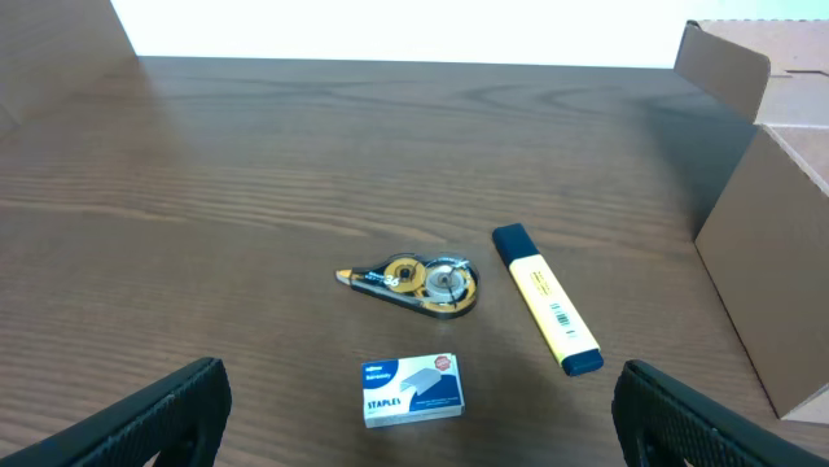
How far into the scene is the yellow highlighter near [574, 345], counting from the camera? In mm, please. about 240mm
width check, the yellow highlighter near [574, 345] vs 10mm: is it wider yes
